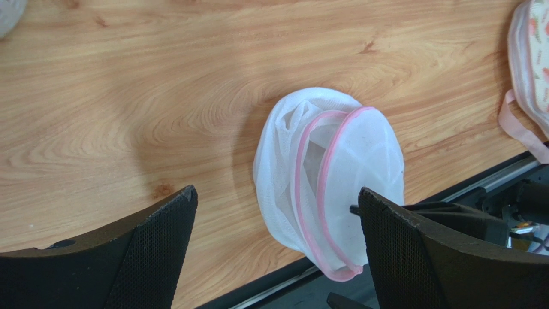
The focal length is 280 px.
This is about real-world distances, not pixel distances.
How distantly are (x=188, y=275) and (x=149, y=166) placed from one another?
0.106 meters

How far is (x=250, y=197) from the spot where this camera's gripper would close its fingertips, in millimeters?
128

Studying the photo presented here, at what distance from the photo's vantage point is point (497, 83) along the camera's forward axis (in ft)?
1.348

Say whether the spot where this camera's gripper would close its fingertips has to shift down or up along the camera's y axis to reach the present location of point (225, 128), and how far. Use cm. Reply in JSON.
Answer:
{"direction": "up", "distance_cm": 4.5}

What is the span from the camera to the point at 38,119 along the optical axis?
0.203 m

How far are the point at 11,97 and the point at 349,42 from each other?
301mm

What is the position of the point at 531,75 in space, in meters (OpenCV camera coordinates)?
(0.353, -0.114, 0.385)

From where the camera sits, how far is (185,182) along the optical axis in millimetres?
248

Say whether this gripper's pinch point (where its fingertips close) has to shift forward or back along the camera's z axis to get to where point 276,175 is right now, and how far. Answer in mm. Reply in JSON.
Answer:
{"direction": "forward", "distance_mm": 88}

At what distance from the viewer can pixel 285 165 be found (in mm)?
238

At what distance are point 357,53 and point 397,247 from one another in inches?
10.22

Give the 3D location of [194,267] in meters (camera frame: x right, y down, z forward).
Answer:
(-0.078, 0.102, 0.256)

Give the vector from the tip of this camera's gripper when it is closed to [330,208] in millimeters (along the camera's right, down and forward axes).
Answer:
(46, 25, 90)

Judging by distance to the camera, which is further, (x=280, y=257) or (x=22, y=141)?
(x=280, y=257)

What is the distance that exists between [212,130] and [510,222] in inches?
19.07

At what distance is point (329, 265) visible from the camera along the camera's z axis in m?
0.260

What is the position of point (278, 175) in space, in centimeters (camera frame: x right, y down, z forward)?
(0.0, 1.6, 23.8)

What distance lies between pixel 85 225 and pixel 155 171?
0.066 m

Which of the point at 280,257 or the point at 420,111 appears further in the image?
the point at 420,111

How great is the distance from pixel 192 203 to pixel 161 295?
4.6cm

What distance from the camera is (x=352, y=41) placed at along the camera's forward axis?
0.305 m

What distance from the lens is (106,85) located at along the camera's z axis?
0.218 metres

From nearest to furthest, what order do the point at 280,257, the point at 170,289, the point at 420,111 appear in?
the point at 170,289 < the point at 280,257 < the point at 420,111

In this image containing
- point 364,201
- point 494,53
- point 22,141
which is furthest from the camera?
point 494,53

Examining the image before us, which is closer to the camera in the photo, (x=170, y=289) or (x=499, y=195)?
(x=170, y=289)

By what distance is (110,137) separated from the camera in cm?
22.2

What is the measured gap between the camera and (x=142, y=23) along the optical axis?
0.225 meters
